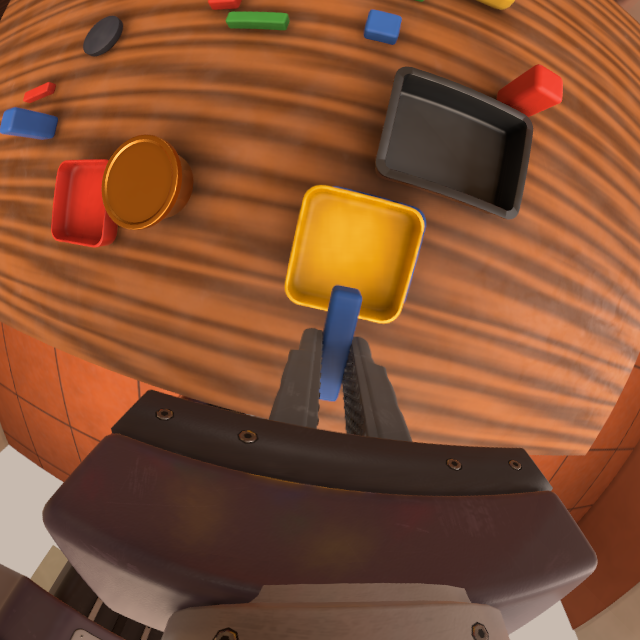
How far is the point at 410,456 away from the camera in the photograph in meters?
0.07

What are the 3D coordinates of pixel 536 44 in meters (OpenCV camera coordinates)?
(0.261, -0.332, 0.199)

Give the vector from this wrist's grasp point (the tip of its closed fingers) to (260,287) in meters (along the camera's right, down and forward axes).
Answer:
(-0.068, -0.052, 0.125)

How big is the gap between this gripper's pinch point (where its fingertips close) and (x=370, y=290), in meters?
0.11

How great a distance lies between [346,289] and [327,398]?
64mm

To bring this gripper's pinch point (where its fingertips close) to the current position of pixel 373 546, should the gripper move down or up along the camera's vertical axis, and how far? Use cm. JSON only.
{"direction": "down", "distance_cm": 1.9}

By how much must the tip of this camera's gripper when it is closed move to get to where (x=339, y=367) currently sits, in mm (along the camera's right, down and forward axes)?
(3, 8, -15)

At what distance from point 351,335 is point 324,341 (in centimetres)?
1.5

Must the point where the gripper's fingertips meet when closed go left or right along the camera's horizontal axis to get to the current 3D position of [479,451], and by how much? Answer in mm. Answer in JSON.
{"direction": "right", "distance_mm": 36}

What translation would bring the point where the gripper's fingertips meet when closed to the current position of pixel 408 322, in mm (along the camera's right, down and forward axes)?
(85, -16, 130)

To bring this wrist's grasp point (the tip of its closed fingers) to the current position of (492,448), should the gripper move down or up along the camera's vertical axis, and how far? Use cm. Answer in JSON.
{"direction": "down", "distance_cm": 1.8}

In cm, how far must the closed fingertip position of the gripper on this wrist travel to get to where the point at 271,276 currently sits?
14.7

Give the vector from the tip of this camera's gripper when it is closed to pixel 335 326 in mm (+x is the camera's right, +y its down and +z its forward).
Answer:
(1, -15, -23)

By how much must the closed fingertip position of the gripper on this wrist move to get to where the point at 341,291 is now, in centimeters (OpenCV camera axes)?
(0.4, -3.3, -2.7)

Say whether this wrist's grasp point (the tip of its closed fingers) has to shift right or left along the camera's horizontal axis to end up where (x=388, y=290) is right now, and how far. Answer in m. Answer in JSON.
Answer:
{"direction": "right", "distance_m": 0.054}

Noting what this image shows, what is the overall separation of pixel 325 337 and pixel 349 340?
0.01m

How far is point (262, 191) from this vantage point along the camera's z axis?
280 mm

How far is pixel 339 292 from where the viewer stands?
0.16 metres

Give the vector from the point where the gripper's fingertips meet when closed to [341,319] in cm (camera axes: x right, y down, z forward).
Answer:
(0.4, -1.9, -2.4)

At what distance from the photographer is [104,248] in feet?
0.99
